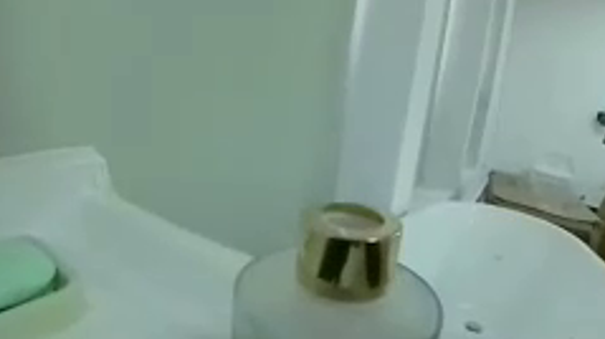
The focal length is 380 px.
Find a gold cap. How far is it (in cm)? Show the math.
Position in the image: (350, 246)
Opposite edges: (301, 243), (395, 262)
Apparent size = sqrt((395 - 301)^2 + (262 - 243)^2) = 96 px
Actual size: about 2.6 cm
Distance = focal length * actual size / apparent size = 380 * 2.6 / 96 = 10.3 cm
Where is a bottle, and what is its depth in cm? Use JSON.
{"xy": [335, 332], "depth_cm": 9.6}
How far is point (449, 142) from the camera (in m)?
2.047
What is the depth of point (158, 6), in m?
0.452
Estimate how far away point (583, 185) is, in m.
3.676
